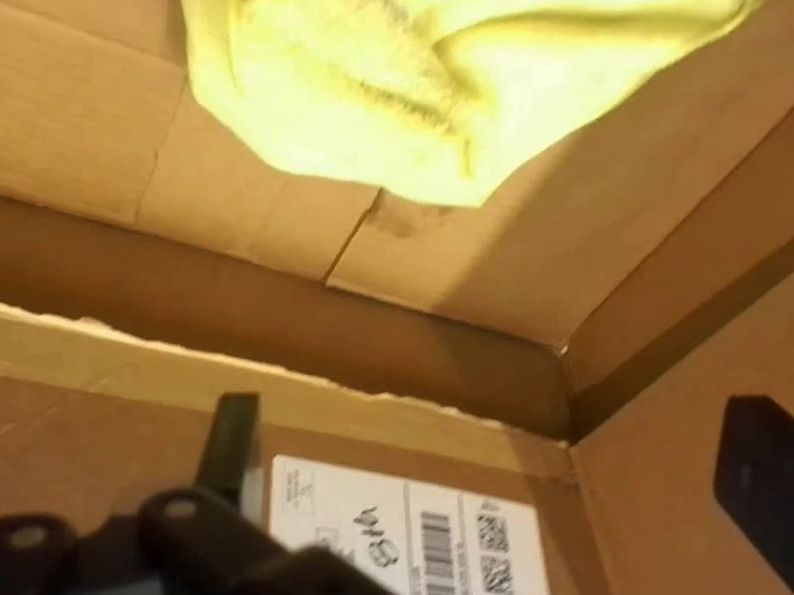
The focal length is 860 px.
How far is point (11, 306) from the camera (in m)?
0.411
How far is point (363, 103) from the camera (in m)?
0.336
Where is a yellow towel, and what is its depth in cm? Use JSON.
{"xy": [423, 35], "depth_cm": 33.2}
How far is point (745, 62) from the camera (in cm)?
40.0
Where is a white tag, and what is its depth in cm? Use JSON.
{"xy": [438, 540], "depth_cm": 41.2}
